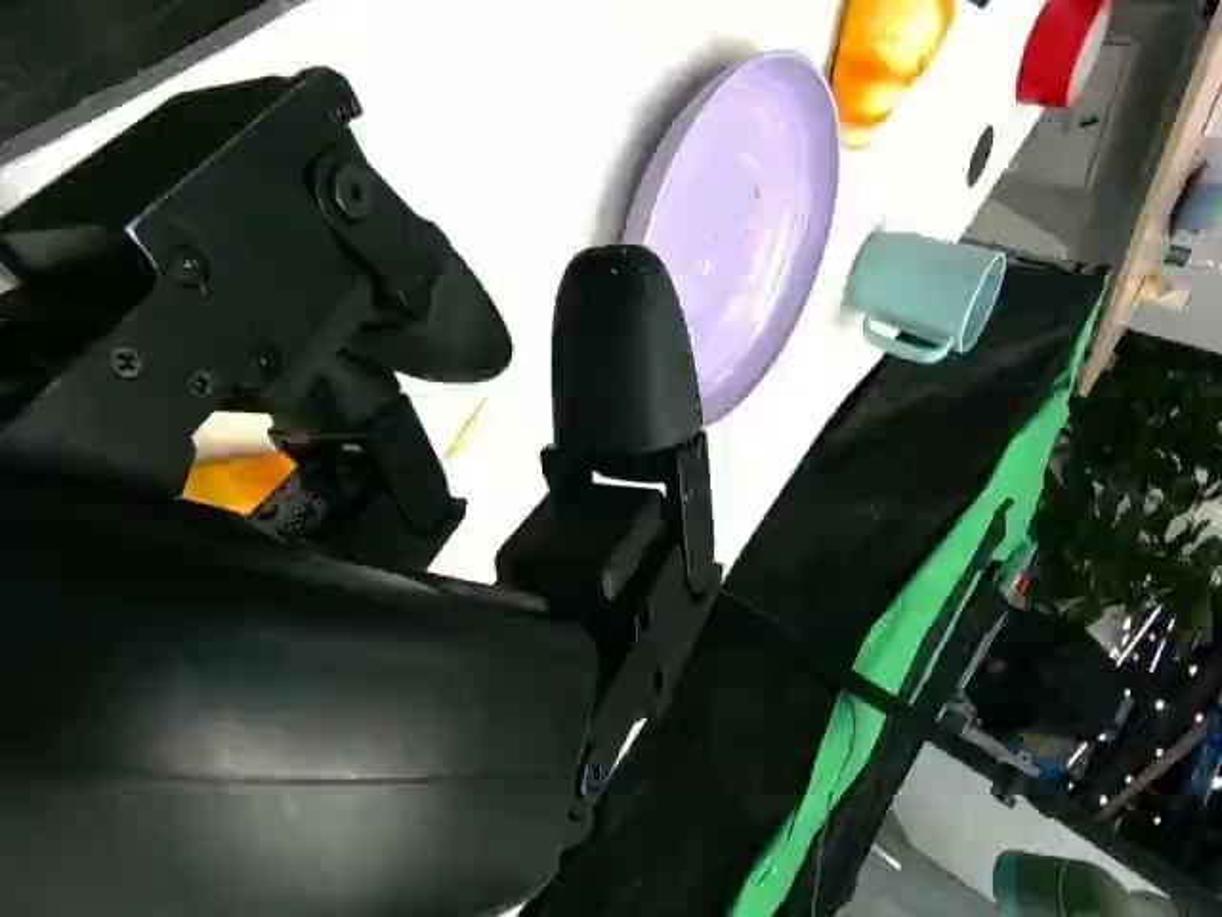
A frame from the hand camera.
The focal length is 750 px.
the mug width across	11.5 centimetres
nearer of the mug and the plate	the plate
